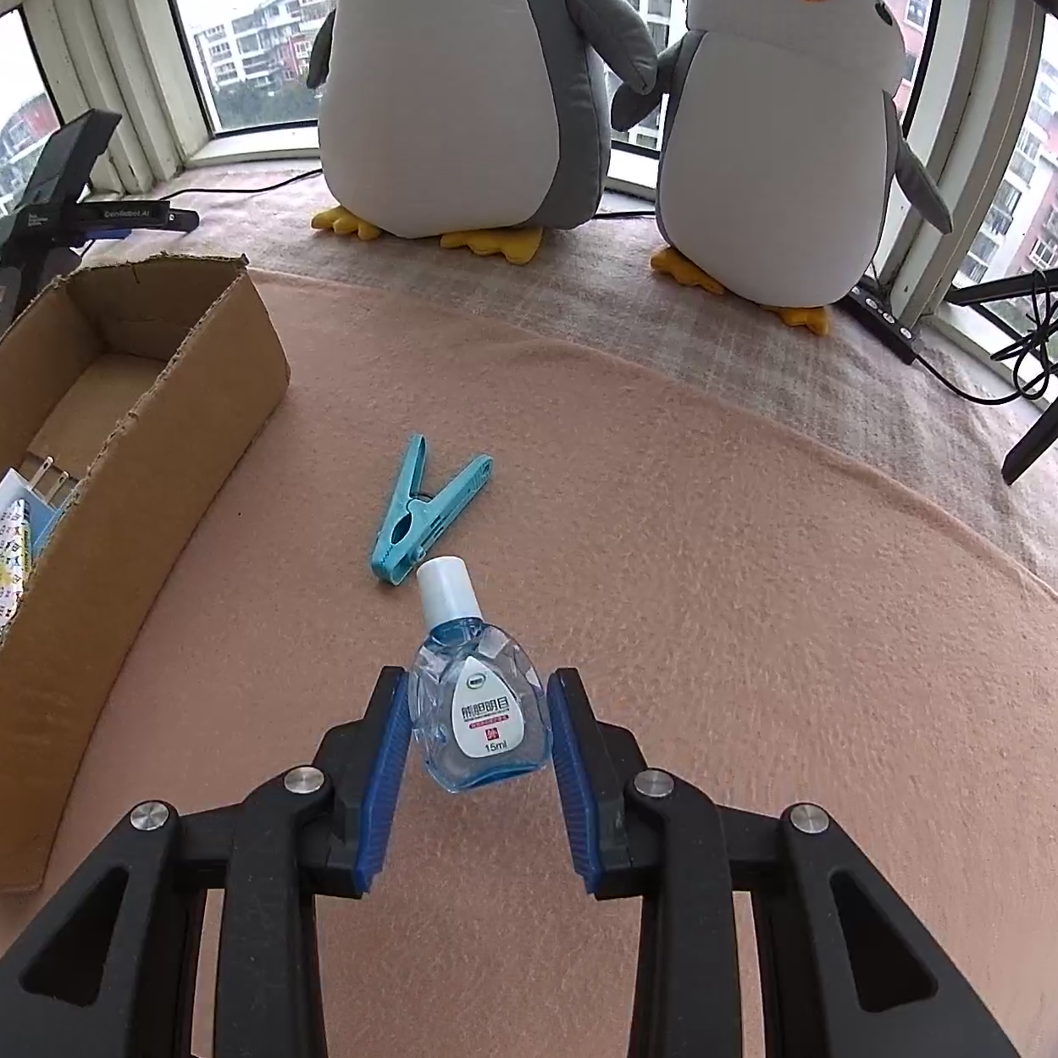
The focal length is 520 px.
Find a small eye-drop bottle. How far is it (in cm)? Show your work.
Pixel: (477, 699)
Edge pixels: (408, 686), (524, 653)
Size in the image = sqrt((524 - 408)^2 + (686 - 653)^2) = 121 px
True size: about 2.7 cm
Distance = focal length * true size / size in the image = 520 * 2.7 / 121 = 11.6 cm
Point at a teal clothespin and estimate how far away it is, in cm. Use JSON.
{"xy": [412, 527], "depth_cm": 16.5}
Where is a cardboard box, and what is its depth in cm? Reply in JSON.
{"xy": [143, 373], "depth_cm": 22.4}
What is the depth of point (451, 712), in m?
0.106
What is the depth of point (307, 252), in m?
0.274
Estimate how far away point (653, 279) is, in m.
0.243
